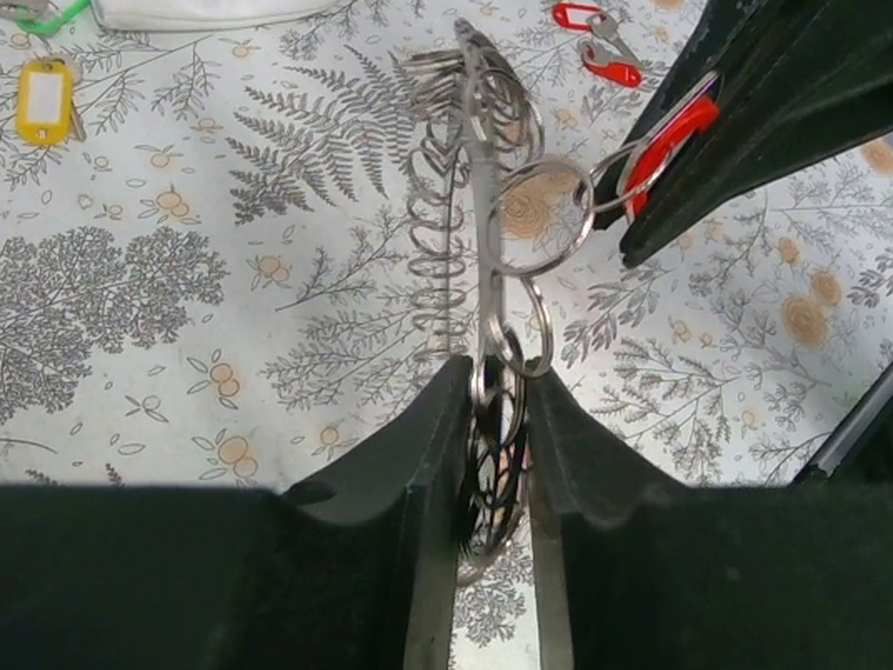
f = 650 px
What distance along the pointing axis separates the jaws from the yellow tag, in millimeters? Roughly is fine.
Answer: Roughly 207mm
The yellow tag: left or right of the hand?
Answer: Left
